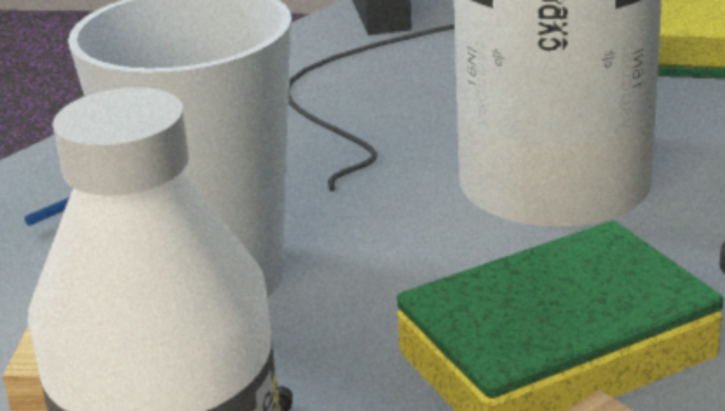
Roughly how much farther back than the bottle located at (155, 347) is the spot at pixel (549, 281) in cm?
17.9 cm

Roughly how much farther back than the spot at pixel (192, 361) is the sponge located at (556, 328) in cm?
15.0 cm

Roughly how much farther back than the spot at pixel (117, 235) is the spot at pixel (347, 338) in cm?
20.3 cm

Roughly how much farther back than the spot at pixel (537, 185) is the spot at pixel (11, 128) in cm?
200.6 cm

